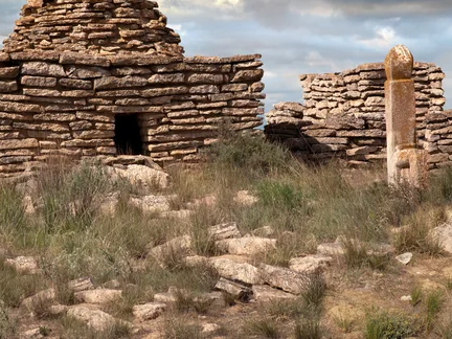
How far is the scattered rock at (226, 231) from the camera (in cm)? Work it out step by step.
Edge pixels: (208, 234), (238, 228)
Real size ≈ 32.0 cm
Size in the image = √((238 − 208)² + (234 − 228)²) = 31 px
Focal length ≈ 620 px
Depth = focal length × real size ÷ size in the image = 620 × 32.0 ÷ 31 = 640.0 cm
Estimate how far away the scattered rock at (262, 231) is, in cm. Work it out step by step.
Edge pixels: (250, 233), (274, 233)
Real size ≈ 25.4 cm
Size in the image = 274 − 250 = 24 px
Depth = focal length × real size ÷ size in the image = 620 × 25.4 ÷ 24 = 656.2 cm
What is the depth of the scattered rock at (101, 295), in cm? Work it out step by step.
Edge pixels: (75, 296), (121, 296)
Real size ≈ 38.7 cm
Size in the image = 121 − 75 = 46 px
Depth = focal length × real size ÷ size in the image = 620 × 38.7 ÷ 46 = 521.6 cm
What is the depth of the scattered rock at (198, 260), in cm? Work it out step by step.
Edge pixels: (184, 261), (210, 259)
Real size ≈ 24.0 cm
Size in the image = √((210 − 184)² + (261 − 259)²) = 26 px
Depth = focal length × real size ÷ size in the image = 620 × 24.0 ÷ 26 = 572.3 cm
